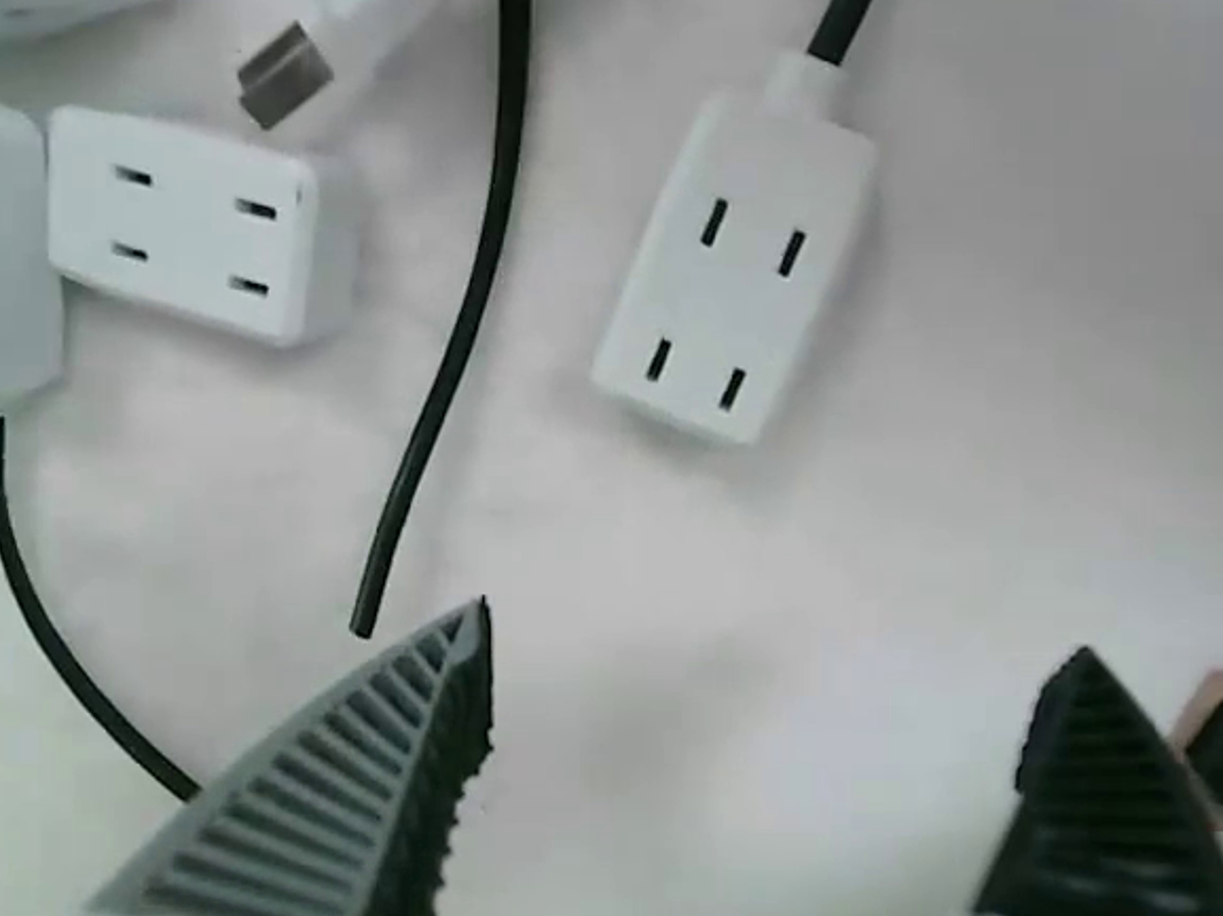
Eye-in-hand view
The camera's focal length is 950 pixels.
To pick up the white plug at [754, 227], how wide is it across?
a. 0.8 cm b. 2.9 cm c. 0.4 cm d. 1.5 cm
b. 2.9 cm

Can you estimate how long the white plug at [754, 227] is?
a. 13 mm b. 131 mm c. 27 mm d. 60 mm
d. 60 mm

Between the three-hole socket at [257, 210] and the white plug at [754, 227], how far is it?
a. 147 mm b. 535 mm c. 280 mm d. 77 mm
d. 77 mm

